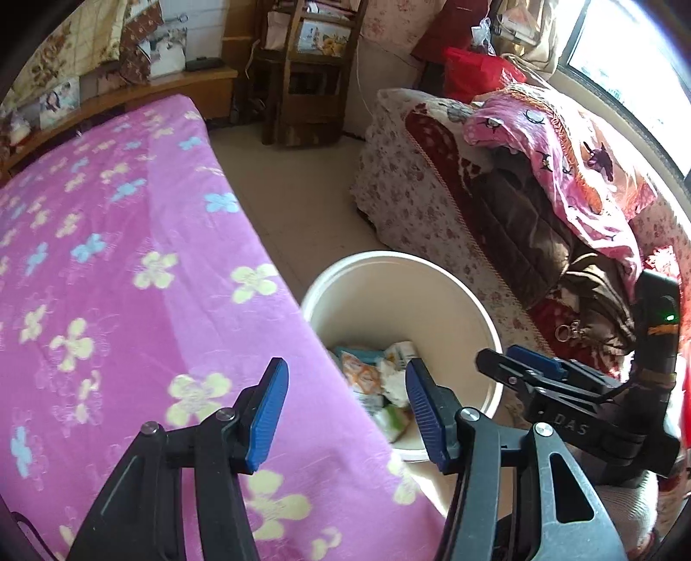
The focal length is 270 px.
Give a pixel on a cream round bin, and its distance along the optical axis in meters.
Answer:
[475,311], 0.342 meters

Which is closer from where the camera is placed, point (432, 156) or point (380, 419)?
point (380, 419)

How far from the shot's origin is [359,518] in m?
0.111

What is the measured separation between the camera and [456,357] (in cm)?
38.1

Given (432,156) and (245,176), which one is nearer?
(432,156)

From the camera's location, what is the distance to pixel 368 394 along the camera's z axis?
404 mm

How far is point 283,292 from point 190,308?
0.222 ft

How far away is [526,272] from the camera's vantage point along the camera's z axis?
427mm

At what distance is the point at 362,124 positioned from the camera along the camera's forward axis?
4.221ft

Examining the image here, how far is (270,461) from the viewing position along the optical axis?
0.396 ft

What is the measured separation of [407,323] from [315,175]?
0.872 m

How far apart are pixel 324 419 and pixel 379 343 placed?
37.5cm

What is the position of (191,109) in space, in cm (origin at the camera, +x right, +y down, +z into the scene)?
(-29.8, -36.4, 35.4)

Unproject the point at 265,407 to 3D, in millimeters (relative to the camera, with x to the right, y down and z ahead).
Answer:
(-28, 39, 84)

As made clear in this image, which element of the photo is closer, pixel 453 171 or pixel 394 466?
pixel 394 466

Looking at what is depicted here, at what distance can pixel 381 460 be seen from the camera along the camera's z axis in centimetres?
13.5

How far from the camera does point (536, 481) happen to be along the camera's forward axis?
4.5cm

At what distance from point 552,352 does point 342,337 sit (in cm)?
43.9
